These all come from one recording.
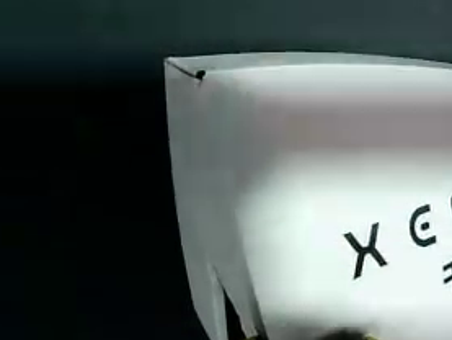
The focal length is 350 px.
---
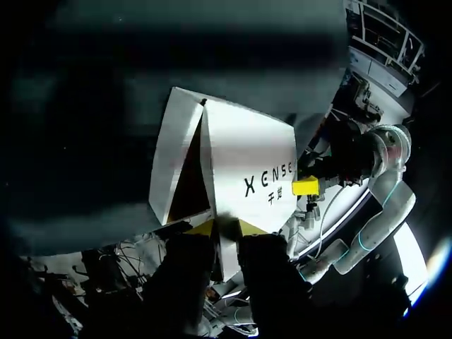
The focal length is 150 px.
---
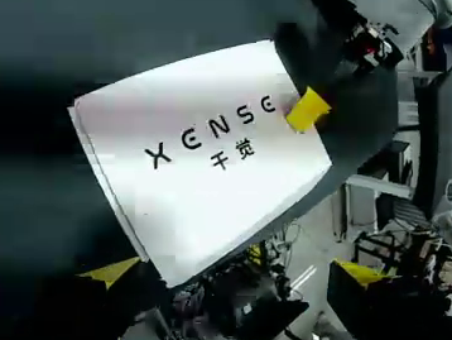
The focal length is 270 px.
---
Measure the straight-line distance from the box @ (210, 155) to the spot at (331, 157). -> 0.27 m
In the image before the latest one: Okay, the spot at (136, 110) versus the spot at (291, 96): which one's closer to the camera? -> The spot at (136, 110)
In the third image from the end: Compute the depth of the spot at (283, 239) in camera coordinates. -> 0.09 m
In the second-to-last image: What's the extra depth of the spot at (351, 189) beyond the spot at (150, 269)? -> 2.60 m
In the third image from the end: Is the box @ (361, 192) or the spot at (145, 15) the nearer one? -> The box @ (361, 192)
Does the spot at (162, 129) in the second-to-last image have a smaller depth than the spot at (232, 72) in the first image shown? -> No
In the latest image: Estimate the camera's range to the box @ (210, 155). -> 0.19 m
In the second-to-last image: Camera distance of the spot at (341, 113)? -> 3.01 m
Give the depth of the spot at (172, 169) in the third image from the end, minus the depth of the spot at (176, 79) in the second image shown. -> 0.05 m
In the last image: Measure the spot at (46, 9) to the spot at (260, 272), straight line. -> 1.19 m
